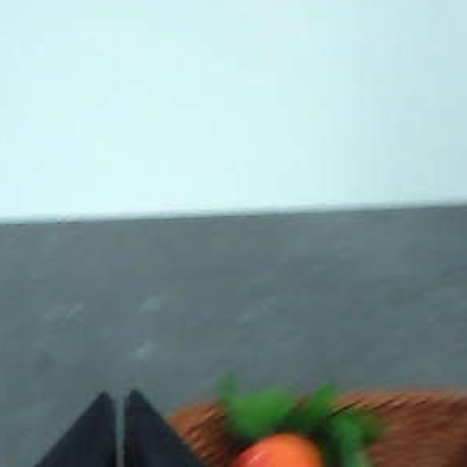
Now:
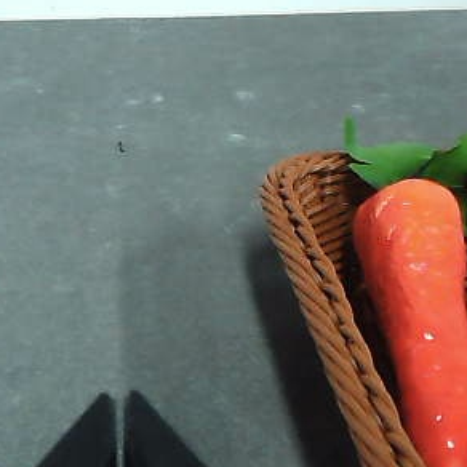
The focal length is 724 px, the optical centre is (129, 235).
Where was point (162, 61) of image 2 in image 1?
[79, 268]
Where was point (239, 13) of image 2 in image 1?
[146, 215]
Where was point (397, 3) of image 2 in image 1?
[280, 206]
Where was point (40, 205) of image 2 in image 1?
out of view
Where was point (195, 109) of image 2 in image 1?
[109, 321]
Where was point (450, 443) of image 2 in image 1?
out of view
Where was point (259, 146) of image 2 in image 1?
[164, 360]
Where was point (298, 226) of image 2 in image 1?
out of view
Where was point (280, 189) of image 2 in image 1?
hidden
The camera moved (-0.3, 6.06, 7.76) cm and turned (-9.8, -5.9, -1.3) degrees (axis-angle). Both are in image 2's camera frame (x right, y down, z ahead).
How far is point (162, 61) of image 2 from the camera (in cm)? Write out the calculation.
Same point in image 1: (79, 268)
Lens distortion: small
Corrected for the turn = (79, 268) rotated by (9.8, 5.9, 1.3) degrees = (154, 143)
Parallax in y = 143 - 61 = 82 px
Pixels from centre = 143 - 235 = -92 px
Depth = (focal length * move down - pixels from centre * move ahead) / parallax = (724 * 6.06 - (-92) * 7.76) / 82 = (4387.44 - (-713.92)) / 82 = 5101.36 / 82 = 62.2 cm
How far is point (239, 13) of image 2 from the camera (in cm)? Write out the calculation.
Same point in image 1: (146, 215)
Lens distortion: small
Corrected for the turn = (146, 215) rotated by (9.8, 5.9, 1.3) degrees = (224, 90)
Parallax in y = 90 - 13 = 77 px
Pixels from centre = 90 - 235 = -145 px
Depth = (focal length * move down - pixels from centre * move ahead) / parallax = (724 * 6.06 - (-145) * 7.76) / 77 = (4387.44 - (-1125.2)) / 77 = 5512.64 / 77 = 71.6 cm
